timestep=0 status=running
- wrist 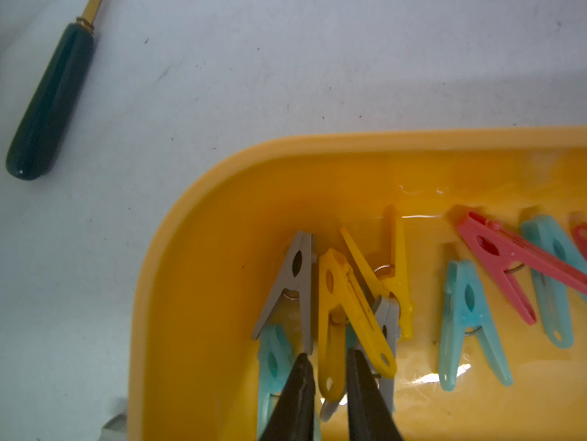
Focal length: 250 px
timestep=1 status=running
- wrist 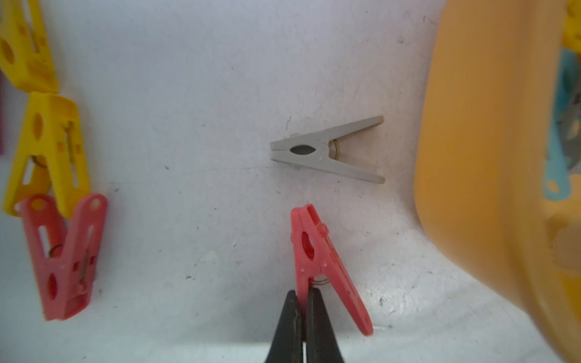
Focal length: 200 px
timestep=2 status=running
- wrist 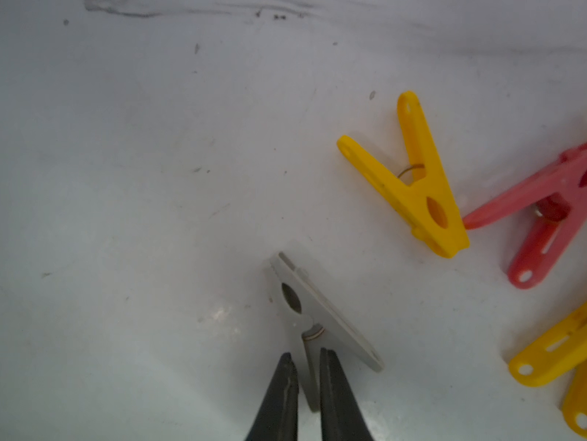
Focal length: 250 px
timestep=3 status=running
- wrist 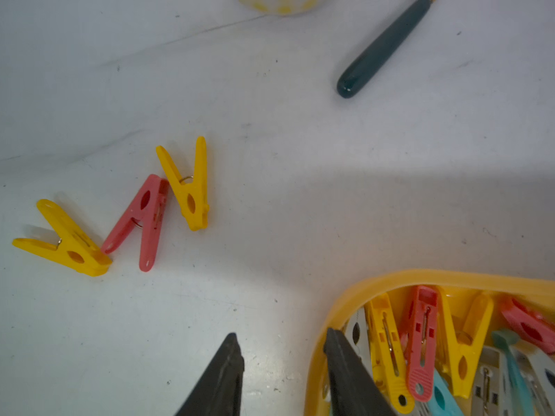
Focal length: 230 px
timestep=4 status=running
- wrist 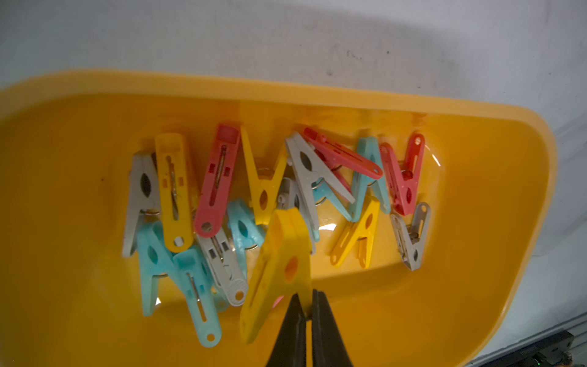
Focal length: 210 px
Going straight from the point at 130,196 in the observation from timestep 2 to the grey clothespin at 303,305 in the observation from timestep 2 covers 80 millimetres.
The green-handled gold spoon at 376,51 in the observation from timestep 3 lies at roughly 152 millimetres from the camera.
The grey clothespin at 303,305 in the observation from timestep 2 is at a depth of 92 millimetres.
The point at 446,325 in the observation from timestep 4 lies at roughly 150 millimetres from the camera.
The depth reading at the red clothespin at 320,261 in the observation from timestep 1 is 87 millimetres.
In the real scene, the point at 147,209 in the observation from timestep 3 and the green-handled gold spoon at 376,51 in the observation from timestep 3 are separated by 172 millimetres, point to point.
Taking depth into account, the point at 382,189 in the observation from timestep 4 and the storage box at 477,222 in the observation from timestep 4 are 69 millimetres apart.
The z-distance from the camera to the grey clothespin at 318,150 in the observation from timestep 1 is 99 millimetres.
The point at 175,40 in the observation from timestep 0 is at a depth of 143 millimetres.
